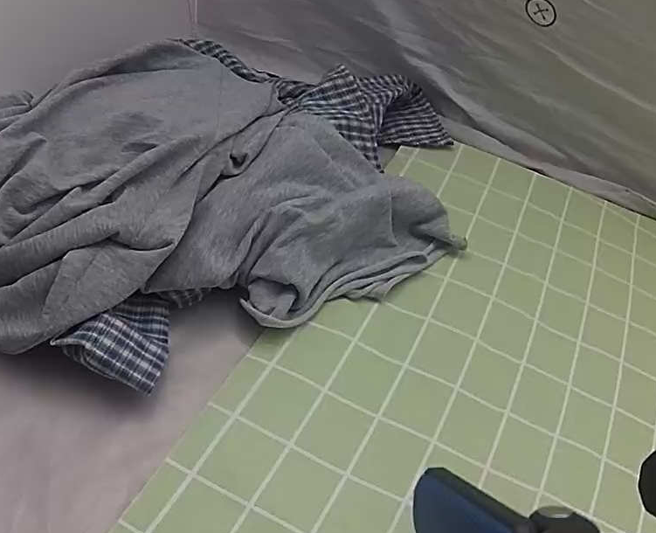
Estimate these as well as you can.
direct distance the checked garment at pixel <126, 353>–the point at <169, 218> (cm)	9.2
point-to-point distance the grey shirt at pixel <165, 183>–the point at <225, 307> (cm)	9.7
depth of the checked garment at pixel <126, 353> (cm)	36.5
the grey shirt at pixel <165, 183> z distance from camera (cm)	41.5
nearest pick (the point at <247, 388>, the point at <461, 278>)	point at <247, 388>
